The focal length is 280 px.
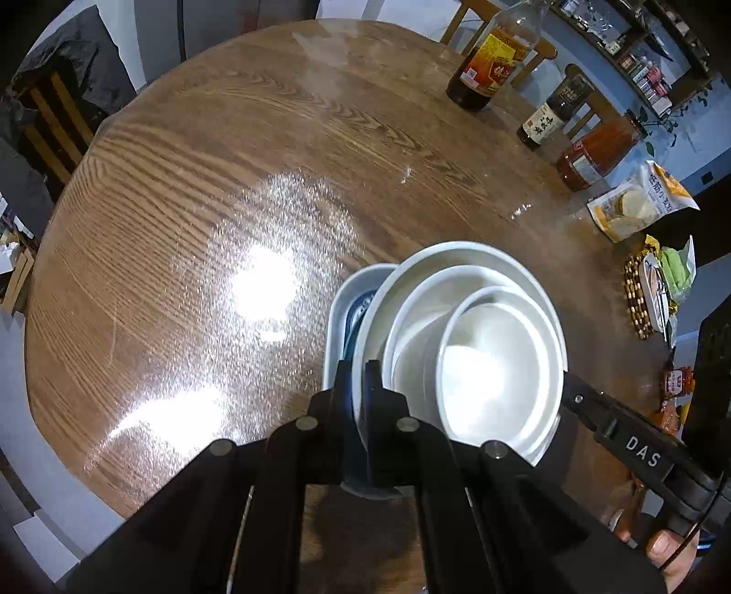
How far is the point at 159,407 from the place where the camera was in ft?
0.445

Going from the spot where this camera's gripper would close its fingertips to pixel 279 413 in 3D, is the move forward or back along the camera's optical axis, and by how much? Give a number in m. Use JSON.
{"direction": "forward", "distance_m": 0.029}

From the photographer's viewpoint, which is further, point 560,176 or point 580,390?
point 560,176

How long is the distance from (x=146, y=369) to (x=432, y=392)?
0.574 feet

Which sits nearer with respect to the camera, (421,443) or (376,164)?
(421,443)

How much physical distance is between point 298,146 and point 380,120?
0.324ft

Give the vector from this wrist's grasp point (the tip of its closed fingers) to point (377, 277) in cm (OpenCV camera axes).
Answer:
(0.7, -4.8, 3.8)

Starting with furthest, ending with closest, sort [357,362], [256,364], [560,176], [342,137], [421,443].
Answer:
[560,176] > [342,137] > [256,364] > [357,362] > [421,443]

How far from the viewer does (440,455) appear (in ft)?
0.212

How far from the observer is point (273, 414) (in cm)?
15.8

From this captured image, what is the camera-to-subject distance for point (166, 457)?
0.127 m

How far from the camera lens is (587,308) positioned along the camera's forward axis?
0.277 meters

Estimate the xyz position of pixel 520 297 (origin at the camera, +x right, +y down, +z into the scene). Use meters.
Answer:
(0.080, -0.001, 0.131)

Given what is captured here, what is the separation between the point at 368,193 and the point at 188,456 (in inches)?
9.33

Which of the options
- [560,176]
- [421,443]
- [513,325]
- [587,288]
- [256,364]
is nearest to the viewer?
[421,443]

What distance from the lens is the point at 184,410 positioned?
14.1cm

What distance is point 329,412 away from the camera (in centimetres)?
8.7

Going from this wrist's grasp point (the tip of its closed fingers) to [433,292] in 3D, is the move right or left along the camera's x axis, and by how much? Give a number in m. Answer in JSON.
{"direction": "right", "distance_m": 0.033}

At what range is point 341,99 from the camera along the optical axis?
24.5 centimetres

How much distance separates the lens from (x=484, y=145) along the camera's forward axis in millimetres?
294

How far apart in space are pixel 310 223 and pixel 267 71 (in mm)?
228

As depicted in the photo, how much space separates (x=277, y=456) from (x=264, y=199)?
182 millimetres

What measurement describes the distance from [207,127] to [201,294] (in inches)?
6.46

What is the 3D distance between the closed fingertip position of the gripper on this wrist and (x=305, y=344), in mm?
60

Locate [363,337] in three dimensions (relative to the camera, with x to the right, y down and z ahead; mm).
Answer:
(-1, 17, 118)

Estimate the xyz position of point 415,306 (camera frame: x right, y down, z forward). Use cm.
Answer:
(2.3, 0.4, 13.3)

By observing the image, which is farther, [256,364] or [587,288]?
[587,288]
